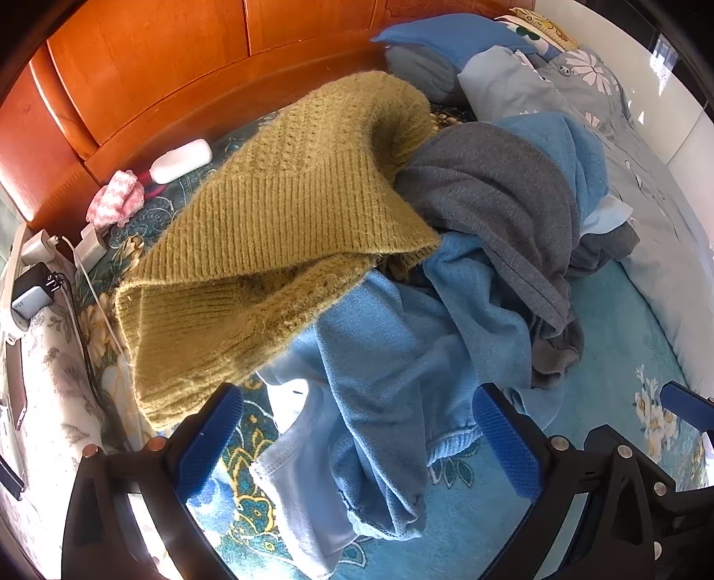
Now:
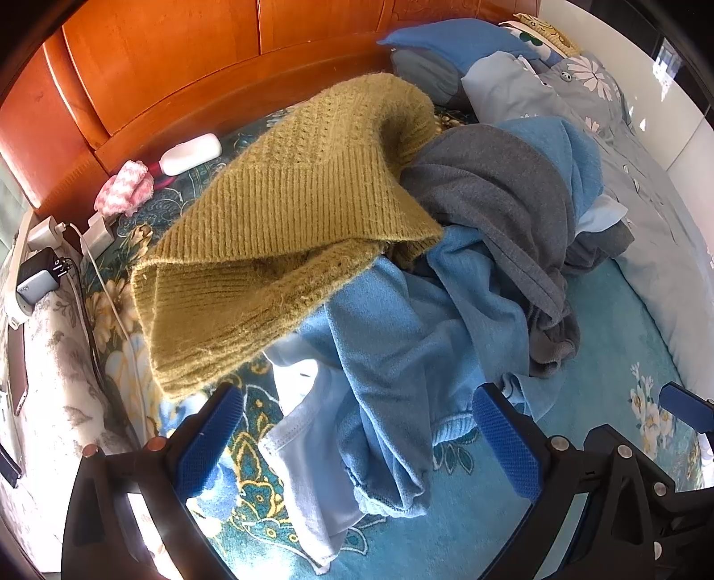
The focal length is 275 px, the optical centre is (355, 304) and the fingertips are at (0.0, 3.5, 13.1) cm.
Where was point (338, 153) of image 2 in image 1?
[325, 159]
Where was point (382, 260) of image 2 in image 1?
[374, 274]
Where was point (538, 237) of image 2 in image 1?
[541, 242]
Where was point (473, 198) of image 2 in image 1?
[471, 202]
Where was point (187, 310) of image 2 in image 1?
[171, 333]
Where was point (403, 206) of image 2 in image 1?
[395, 215]
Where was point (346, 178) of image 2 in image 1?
[334, 186]
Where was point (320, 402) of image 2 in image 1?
[312, 424]
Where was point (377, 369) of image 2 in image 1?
[369, 393]
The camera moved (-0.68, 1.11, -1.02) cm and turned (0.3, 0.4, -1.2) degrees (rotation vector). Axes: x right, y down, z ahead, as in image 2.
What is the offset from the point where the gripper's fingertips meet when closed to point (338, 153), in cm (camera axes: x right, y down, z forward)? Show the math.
Match in image 1: (325, 159)
Lens distortion: too large to triangulate
Depth: about 16.8 cm
Right of the camera: about -1.1 cm
Down from the camera: about -10.3 cm
Offset = (right, down, depth) - fingertips = (-1.1, -10.3, 16.8) - (0.0, 3.5, 13.1) = (-1.1, -13.8, 3.7) cm
Would closing now pinch that exact spot? no
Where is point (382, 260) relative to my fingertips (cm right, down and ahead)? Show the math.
Match in image 1: (374, 274)
Lens distortion: small
Corrected for the turn = (374, 274) rotated by (-0.3, -0.4, 1.2) degrees = (373, 276)
Parallax in y = 276 - 260 = 16 px
Pixels from centre = 276 - 304 = -28 px
Depth = (focal length * move down - pixels from centre * move ahead) / parallax = (275 * 1.11 - (-28) * (-1.02)) / 16 = (305.25 - 28.56) / 16 = 276.69 / 16 = 17.3 cm
Right of the camera = (x - centre x) * depth / focal length = (382 - 355) * 17.3 / 275 = 1.7 cm
Down from the camera = (y - centre y) * depth / focal length = (260 - 304) * 17.3 / 275 = -2.8 cm
Offset = (right, down, depth) - fingertips = (1.7, -2.8, 17.3) - (0.0, 3.5, 13.1) = (1.7, -6.3, 4.2) cm
Would closing now pinch that exact spot? no
